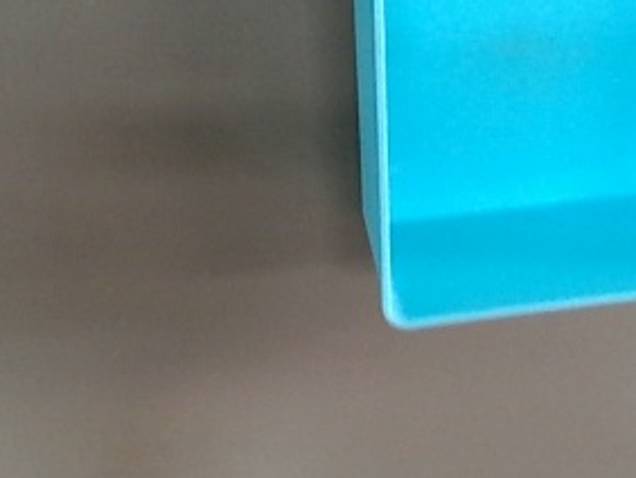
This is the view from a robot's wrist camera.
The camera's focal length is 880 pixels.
Can you measure the spot at pixel (325, 37) to the box at pixel (375, 197)?
[A] 42.3 centimetres
[B] 20.8 centimetres
[C] 5.1 centimetres
[D] 10.3 centimetres
Answer:
[D]
Where along the depth axis is the box at pixel (375, 197), counting from the camera?
[A] 46.3 centimetres
[B] 29.2 centimetres
[C] 73.5 centimetres
Answer:
[A]
What's the camera's distance to the spot at pixel (346, 285)?
[A] 240.3 centimetres
[B] 28.6 centimetres
[C] 118.2 centimetres
[D] 58.1 centimetres
Answer:
[D]
What depth does the camera see the spot at pixel (596, 39) at?
[A] 52.1 centimetres
[B] 24.1 centimetres
Answer:
[A]
